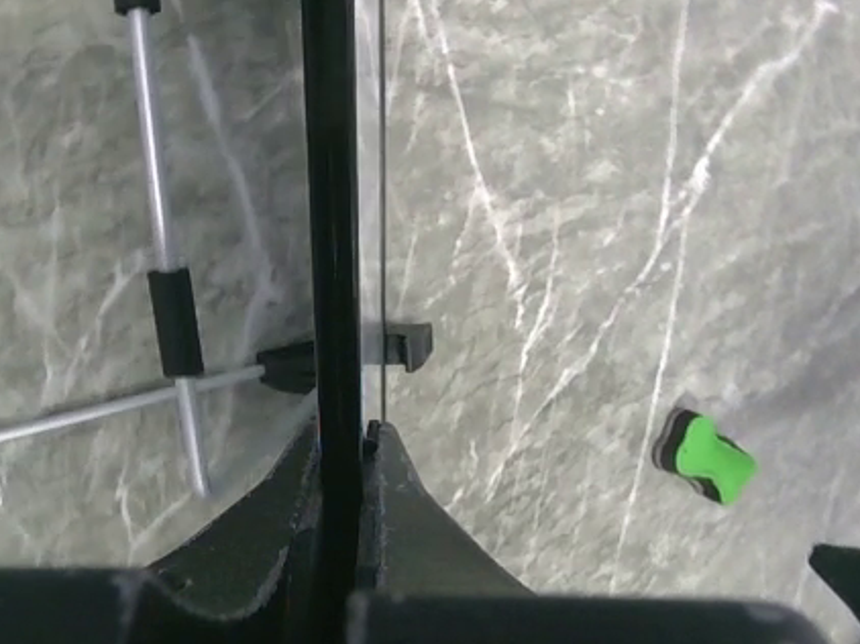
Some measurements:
[request] To pick up the green eraser, how wide is it across?
[reply] around 0.034 m
[request] Please report the distance between the lens and the green eraser.
[reply] around 0.456 m
